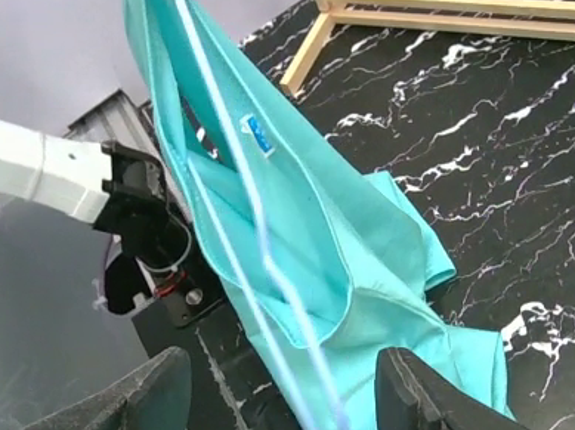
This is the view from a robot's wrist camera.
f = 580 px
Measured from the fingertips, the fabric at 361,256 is 9 inches away.
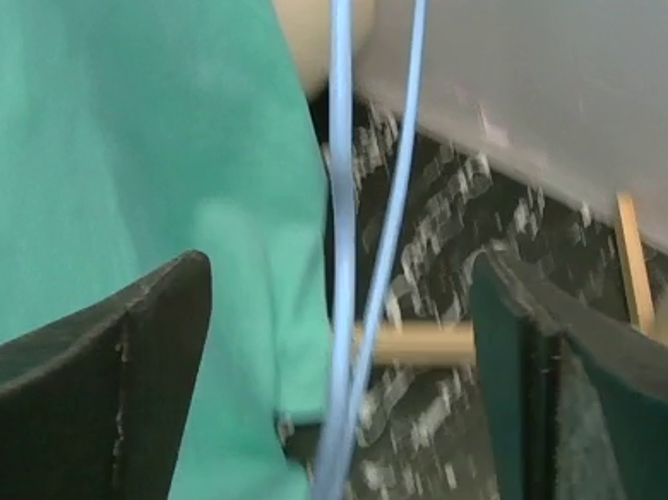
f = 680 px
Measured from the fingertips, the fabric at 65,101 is 8 inches away.
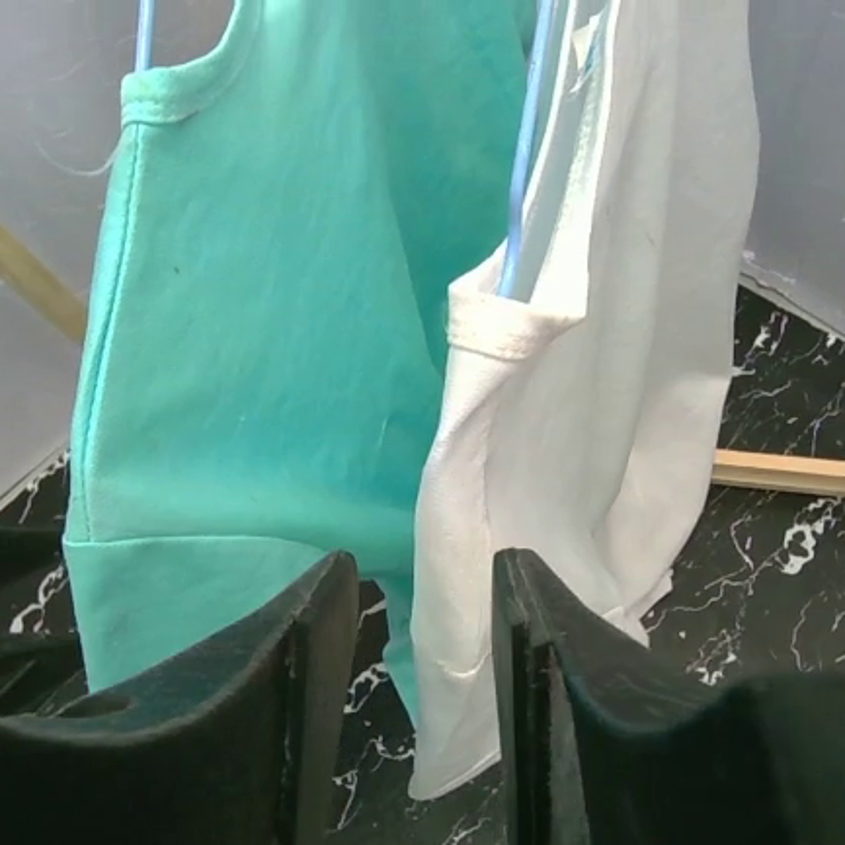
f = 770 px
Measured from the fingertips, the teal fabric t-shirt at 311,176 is 8 inches away.
